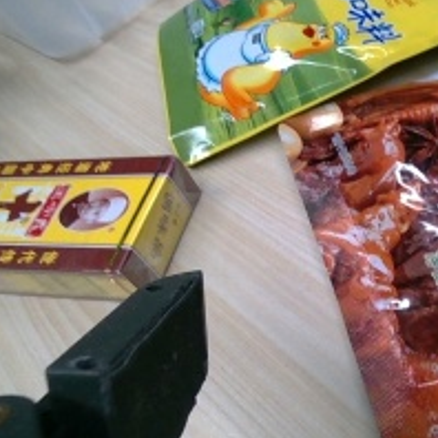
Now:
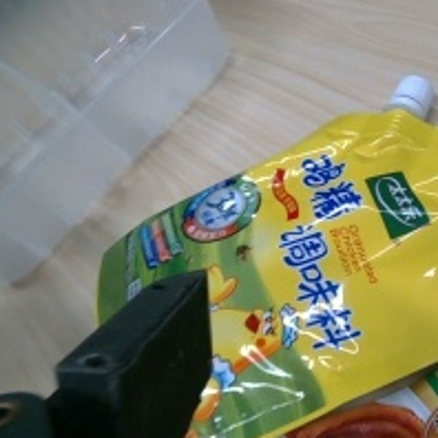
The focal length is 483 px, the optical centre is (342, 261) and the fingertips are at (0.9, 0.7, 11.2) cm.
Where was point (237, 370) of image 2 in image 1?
[296, 57]
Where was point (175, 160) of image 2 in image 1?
out of view
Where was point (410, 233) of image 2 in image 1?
out of view
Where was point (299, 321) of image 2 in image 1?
[349, 31]
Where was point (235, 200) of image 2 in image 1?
out of view
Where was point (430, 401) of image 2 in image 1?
out of view
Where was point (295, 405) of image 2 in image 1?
[346, 79]
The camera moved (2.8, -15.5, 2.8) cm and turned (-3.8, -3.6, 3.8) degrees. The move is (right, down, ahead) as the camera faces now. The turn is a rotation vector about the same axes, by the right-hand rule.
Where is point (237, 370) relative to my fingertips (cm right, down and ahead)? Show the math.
Match in image 1: (296, 57)
Lens distortion: small
With the camera's turn undone = (296, 57) rotated by (3.8, 3.6, -3.8) degrees = (311, 22)
Shift in y = 22 - 370 = -348 px
Pixels from centre = 22 - 261 = -239 px
Depth = (focal length * move down - pixels from centre * move ahead) / shift = (483 * (-15.5) - (-239) * 2.8) / (-348) = (-7486.5 - (-669.2)) / (-348) = -6817.3 / (-348) = 19.6 cm
Right of the camera = (x - centre x) * depth / focal length = (237 - 342) * 19.6 / 483 = -4.3 cm
Down from the camera = (y - centre y) * depth / focal length = (370 - 261) * 19.6 / 483 = 4.4 cm
From the fingertips = (right, down, depth) - fingertips = (-4.3, 4.4, 19.6) - (0.9, 0.7, 11.2) = (-5.2, 3.7, 8.4) cm
If I closed now, would that point be between the fingertips? no
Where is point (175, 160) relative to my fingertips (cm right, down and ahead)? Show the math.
Match in image 1: out of view, so can't triangulate
Depth by eye: about 30.3 cm
Right of the camera = (x - centre x) * depth / focal length = (175 - 342) * 30.3 / 483 = -10.5 cm
Down from the camera = (y - centre y) * depth / focal length = (160 - 261) * 30.3 / 483 = -6.3 cm
From the fingertips = (right, down, depth) - fingertips = (-10.5, -6.3, 30.3) - (0.9, 0.7, 11.2) = (-11.4, -7.0, 19.1) cm
If I closed now, would that point be between the fingertips? no
